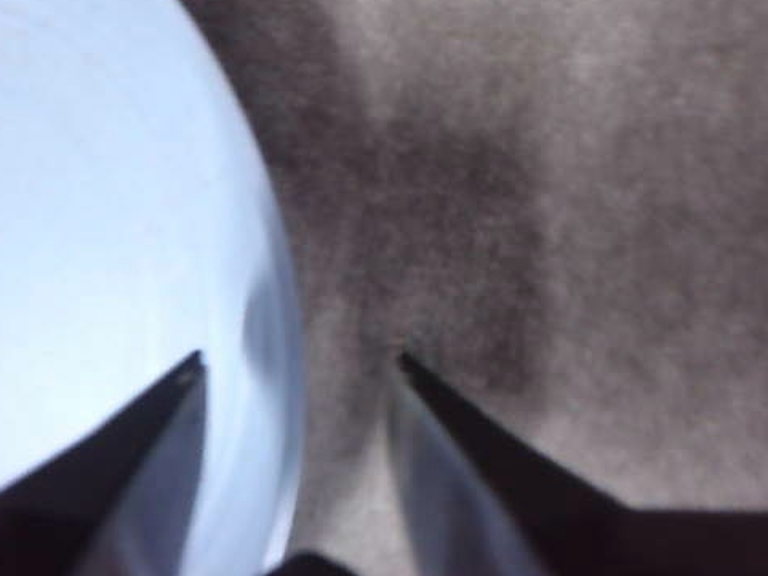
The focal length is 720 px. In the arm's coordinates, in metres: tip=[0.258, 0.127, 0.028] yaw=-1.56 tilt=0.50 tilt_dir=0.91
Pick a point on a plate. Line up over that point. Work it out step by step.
Plate: pixel (26, 212)
Spot straight below the gripper: (331, 382)
Error right in the picture ~ -0.065 m
Error up in the picture ~ 0.030 m
Picture right, in the arm's axes = (cos(yaw), sin(yaw)) = (cos(-1.56), sin(-1.56)) = (0.011, -1.000)
Picture up, in the arm's axes = (-sin(yaw), cos(yaw)) = (1.000, 0.011)
Move = error right * picture right + error up * picture up = -0.065 * (0.011, -1.000) + 0.030 * (1.000, 0.011) = (0.029, 0.065) m
Target = tip + move = (0.258, 0.127) + (0.029, 0.065) = (0.287, 0.192) m
Distance to move = sqrt(0.029**2 + 0.065**2) = 0.071 m
Lined up before the move (within 0.02 m)? 0.071 >= 0.02, so no
